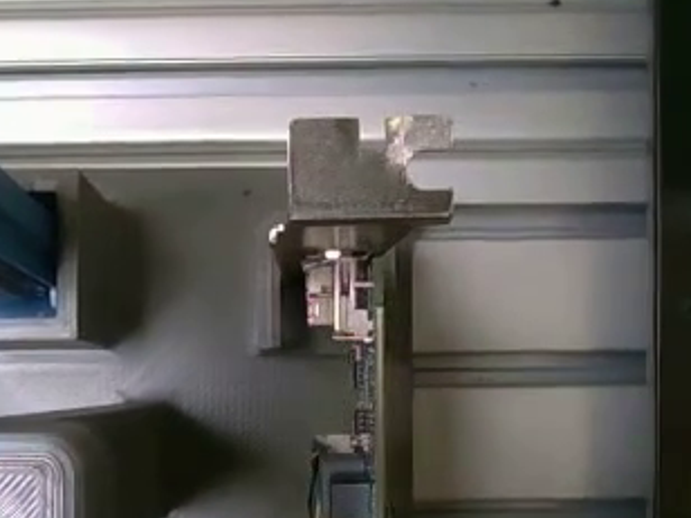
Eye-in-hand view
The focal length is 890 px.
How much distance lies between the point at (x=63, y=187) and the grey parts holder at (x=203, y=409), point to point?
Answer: 2.7 in
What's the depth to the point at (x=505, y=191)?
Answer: Around 9.6 in.
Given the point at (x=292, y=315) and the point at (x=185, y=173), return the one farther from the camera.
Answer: I think the point at (x=185, y=173).
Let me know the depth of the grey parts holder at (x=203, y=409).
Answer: 8.8 in.
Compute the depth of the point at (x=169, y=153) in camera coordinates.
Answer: About 9.4 in from the camera.
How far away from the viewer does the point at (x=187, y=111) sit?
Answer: Roughly 9.5 in.
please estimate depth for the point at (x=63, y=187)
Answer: It's 7.5 in away.
